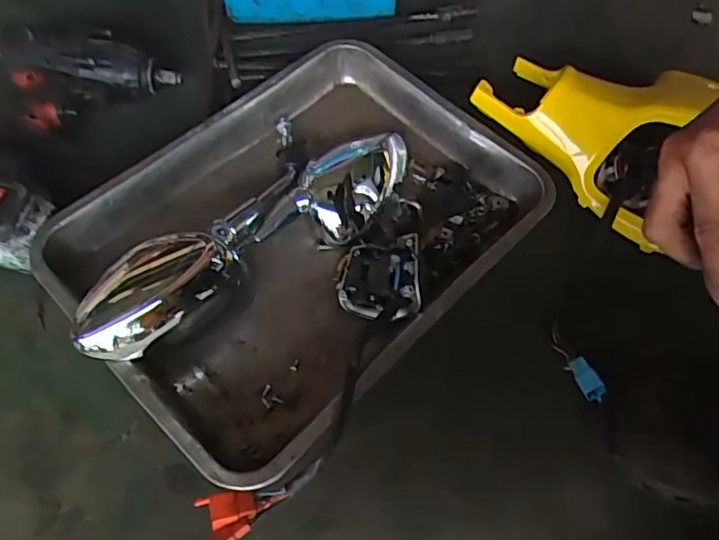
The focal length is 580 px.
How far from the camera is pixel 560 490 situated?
0.437m

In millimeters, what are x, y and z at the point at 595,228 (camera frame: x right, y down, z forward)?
(224, -40, 553)

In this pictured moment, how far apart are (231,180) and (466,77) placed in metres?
0.289

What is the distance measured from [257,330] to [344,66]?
1.001ft

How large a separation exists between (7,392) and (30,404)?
21 millimetres

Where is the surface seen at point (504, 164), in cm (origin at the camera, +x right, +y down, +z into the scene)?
(14.0, -10.2, 56.2)

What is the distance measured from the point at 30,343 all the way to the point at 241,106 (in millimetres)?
285

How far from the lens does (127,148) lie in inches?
23.84

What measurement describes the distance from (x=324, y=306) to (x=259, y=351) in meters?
0.069

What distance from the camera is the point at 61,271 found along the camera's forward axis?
519 millimetres

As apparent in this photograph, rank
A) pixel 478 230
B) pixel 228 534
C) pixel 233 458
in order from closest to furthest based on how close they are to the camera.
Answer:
1. pixel 228 534
2. pixel 233 458
3. pixel 478 230

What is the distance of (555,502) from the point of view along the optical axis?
43.5 centimetres

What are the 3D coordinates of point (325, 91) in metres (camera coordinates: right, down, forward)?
(-0.037, -0.194, 0.635)

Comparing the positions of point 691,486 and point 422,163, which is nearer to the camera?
point 691,486

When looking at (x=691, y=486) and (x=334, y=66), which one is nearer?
(x=691, y=486)

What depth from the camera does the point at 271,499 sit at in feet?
1.356

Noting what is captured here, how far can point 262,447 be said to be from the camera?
44.7 cm

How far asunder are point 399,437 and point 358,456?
35 millimetres

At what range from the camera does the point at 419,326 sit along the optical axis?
464mm

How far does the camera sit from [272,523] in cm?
42.6

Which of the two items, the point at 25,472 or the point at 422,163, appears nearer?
the point at 25,472

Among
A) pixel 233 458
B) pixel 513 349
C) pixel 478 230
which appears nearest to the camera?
pixel 233 458

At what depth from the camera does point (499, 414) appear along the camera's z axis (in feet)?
1.528
